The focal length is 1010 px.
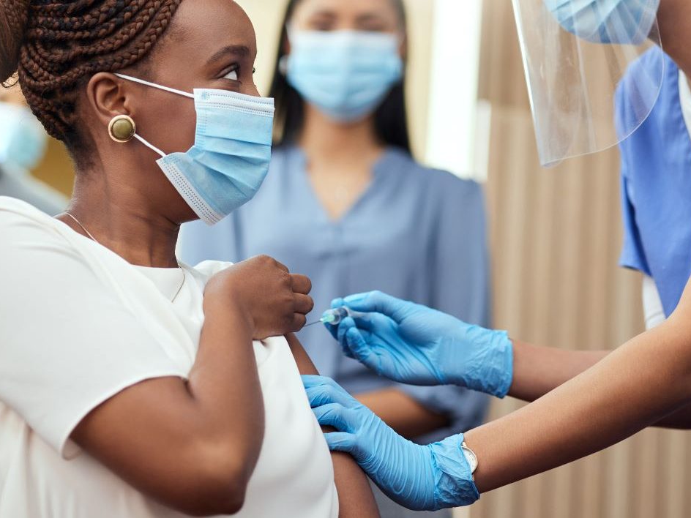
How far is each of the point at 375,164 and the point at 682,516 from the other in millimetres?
1809

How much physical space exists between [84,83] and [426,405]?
43.3 inches

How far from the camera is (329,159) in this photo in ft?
7.72

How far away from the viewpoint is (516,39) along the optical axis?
10.6 feet

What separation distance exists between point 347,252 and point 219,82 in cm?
105

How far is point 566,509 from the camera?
3256mm

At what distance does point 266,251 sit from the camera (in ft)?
7.07

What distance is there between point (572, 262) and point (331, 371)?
1.47 meters

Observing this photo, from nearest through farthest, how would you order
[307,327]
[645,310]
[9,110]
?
[645,310]
[307,327]
[9,110]

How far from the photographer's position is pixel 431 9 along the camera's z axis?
330 centimetres

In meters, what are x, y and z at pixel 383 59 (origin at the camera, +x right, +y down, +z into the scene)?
(0.09, -0.47, 2.37)

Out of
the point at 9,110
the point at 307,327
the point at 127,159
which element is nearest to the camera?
the point at 127,159

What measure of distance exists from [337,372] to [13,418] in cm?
112

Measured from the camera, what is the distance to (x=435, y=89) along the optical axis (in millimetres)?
3303

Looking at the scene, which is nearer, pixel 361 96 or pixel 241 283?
pixel 241 283

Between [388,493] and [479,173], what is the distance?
2172 mm

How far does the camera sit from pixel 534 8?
1.37 m

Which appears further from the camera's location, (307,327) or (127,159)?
(307,327)

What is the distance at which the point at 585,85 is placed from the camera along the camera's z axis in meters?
1.40

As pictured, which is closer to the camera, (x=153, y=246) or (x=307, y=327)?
(x=153, y=246)

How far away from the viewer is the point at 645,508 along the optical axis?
10.8ft

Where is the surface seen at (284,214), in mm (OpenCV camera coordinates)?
(-133, -98, 2205)

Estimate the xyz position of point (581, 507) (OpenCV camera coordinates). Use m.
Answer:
(0.78, 0.82, 3.28)
